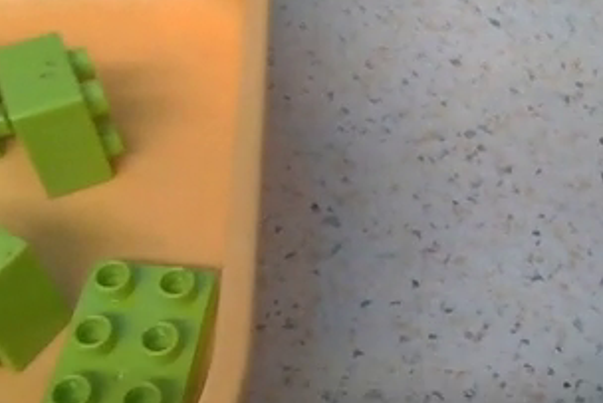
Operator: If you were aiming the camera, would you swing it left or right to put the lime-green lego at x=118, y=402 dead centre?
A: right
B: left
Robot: B
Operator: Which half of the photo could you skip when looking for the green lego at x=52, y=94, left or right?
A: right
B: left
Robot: A
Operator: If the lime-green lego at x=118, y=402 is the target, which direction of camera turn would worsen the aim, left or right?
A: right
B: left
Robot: A
